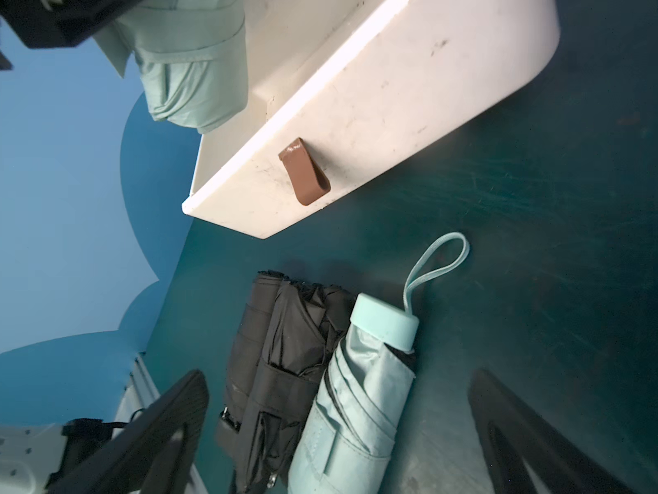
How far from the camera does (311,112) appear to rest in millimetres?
158

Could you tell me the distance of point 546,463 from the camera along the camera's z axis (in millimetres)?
66

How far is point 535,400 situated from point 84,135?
85.1 centimetres

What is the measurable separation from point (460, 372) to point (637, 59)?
0.716 ft

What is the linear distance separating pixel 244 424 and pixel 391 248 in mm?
196

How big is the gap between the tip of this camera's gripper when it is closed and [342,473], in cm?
13.0

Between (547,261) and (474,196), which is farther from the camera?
(474,196)

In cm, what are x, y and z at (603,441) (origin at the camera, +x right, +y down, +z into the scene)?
(13.5, 8.9, 13.9)

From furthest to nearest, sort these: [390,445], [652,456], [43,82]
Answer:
[43,82]
[390,445]
[652,456]

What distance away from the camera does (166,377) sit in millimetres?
542

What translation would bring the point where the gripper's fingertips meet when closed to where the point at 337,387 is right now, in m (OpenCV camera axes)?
(0.005, 0.049, 0.110)

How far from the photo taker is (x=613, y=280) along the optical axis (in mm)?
151

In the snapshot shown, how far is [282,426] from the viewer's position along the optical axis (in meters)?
0.23

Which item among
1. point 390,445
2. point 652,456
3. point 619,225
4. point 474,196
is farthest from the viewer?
point 474,196

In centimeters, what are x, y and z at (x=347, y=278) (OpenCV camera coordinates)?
(2.0, 2.9, 28.5)

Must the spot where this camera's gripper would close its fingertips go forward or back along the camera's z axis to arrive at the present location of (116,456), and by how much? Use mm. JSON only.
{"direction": "back", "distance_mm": 35}

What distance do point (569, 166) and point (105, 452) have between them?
0.26 m

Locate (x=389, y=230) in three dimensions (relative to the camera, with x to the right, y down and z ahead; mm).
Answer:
(58, -15, 266)

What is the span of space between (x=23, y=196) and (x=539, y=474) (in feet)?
2.71

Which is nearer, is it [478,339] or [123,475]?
[123,475]

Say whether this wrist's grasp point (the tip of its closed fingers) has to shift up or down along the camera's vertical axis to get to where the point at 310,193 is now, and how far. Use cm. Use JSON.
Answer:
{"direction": "up", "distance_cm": 7.7}

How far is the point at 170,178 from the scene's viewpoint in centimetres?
72.4

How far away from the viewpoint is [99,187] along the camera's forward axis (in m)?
0.63

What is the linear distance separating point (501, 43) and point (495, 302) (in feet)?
0.47

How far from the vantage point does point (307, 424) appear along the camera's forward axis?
0.23 meters

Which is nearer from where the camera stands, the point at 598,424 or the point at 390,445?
the point at 598,424

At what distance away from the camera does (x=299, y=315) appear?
0.23 m
